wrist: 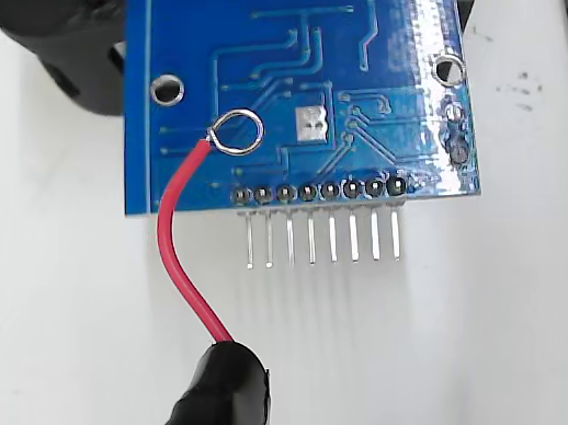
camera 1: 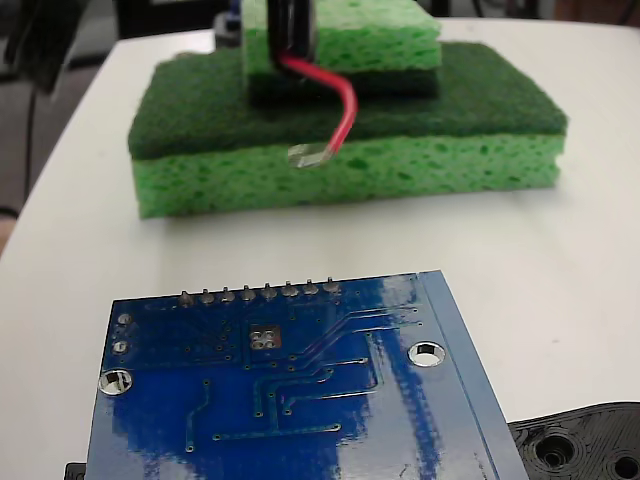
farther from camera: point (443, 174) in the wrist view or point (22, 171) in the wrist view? point (22, 171) in the wrist view
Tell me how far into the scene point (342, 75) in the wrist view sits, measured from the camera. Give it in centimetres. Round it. 19 cm
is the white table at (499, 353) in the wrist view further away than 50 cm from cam no
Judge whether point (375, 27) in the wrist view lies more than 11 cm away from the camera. yes
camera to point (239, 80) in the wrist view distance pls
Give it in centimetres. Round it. 19 cm
